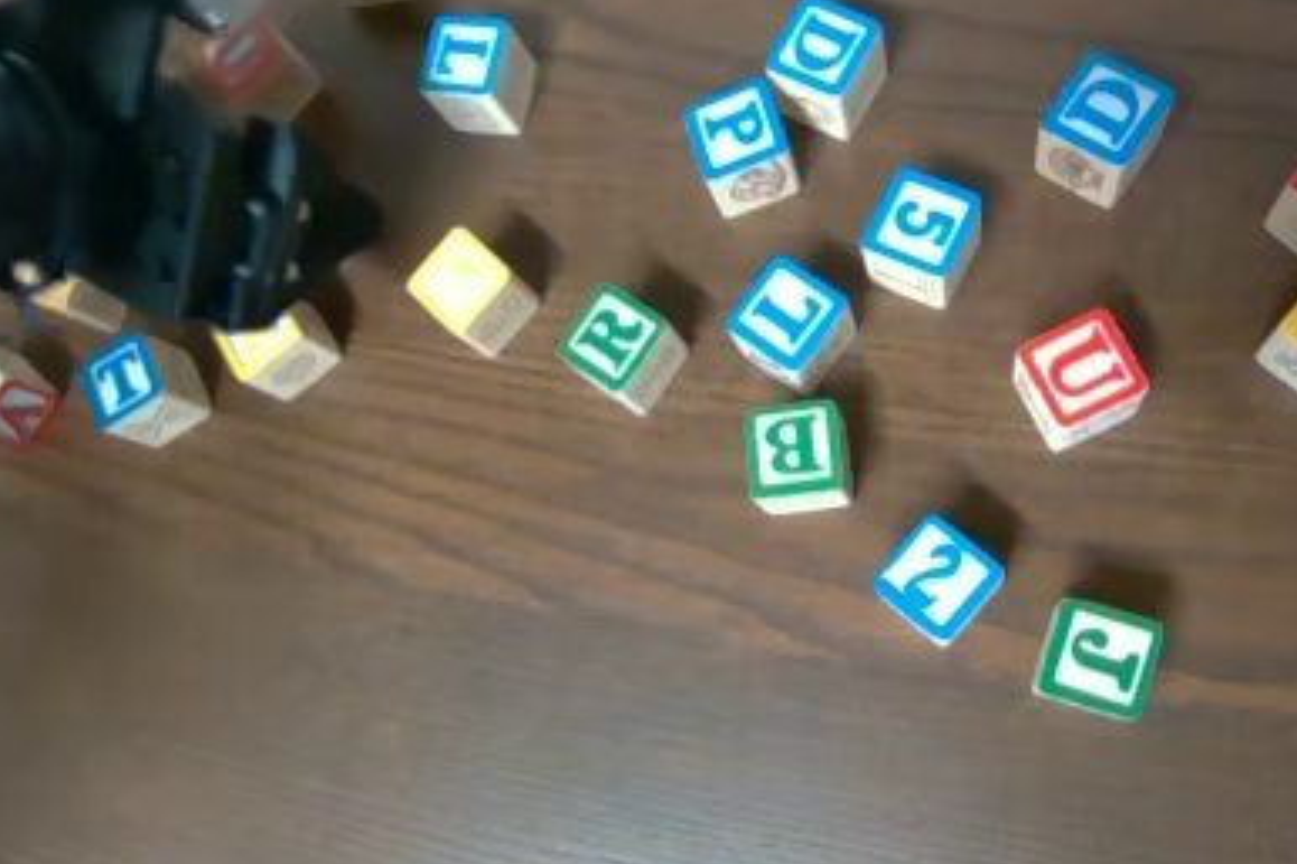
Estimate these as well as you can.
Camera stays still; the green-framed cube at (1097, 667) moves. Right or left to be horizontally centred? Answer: Left.
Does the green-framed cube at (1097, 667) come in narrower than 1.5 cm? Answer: No.
